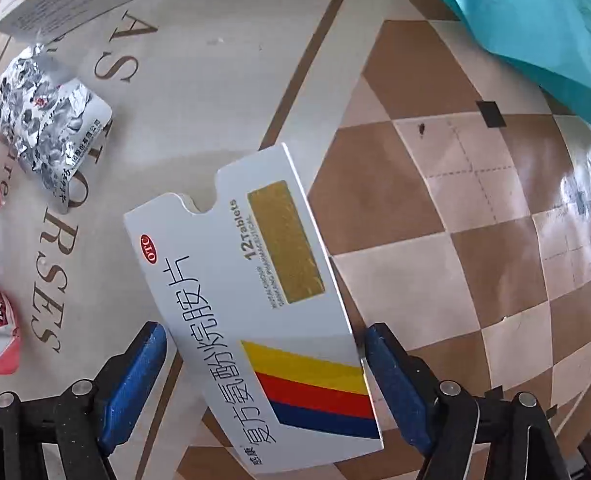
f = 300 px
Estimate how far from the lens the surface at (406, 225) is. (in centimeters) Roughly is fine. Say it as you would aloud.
thirteen centimetres
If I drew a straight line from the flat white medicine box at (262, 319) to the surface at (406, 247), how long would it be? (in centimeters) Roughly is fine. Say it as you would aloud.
seven centimetres
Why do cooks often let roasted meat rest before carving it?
Resting helps the meat keep more of its juices when it is sliced.
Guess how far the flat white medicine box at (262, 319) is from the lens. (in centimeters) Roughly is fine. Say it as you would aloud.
eleven centimetres
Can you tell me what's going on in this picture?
A gripper is positioned around a flat white package with colored stripes, on a patterned brown and cream surface with a crinkled silver item and something teal nearby.
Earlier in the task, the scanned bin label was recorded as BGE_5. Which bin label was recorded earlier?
The recorded bin label was BGE_5.
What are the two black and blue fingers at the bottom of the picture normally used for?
They are used to grasp and hold objects.
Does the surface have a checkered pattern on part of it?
Yes, it does.
